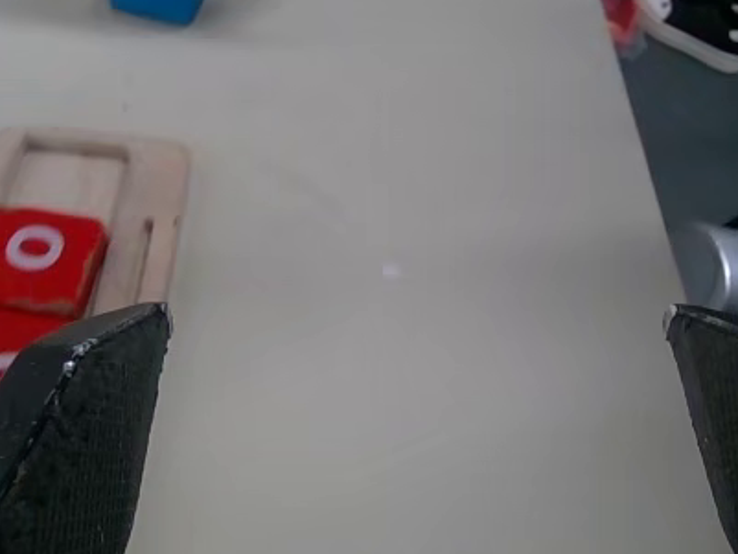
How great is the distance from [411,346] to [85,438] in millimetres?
136

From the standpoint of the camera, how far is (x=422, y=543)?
172mm

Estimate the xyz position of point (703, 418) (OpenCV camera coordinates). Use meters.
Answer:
(0.042, 0.018, 0.091)

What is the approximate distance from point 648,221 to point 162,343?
19.3 centimetres

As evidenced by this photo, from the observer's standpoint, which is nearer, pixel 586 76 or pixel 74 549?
pixel 74 549

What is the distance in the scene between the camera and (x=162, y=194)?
0.698ft

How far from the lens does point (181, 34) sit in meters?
0.26

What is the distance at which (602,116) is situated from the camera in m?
0.27

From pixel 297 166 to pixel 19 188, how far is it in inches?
3.29

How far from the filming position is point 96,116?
23.1cm

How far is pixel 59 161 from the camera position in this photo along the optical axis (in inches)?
8.56

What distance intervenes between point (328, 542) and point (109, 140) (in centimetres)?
13.5

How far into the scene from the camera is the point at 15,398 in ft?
0.22

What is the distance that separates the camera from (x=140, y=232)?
20.4 centimetres

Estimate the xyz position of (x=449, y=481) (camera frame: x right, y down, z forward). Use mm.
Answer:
(20, 51, 182)

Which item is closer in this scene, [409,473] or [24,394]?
[24,394]

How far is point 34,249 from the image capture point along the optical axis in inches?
7.57

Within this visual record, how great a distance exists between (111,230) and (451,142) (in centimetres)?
11.6

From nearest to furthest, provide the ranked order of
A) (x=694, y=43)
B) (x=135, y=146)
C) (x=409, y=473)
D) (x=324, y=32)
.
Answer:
(x=409, y=473) → (x=135, y=146) → (x=324, y=32) → (x=694, y=43)

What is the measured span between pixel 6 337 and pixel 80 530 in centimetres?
12.5

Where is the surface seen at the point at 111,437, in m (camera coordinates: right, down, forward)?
(-0.028, 0.018, 0.079)

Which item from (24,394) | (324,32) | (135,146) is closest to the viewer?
(24,394)

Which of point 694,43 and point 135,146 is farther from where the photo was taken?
point 694,43
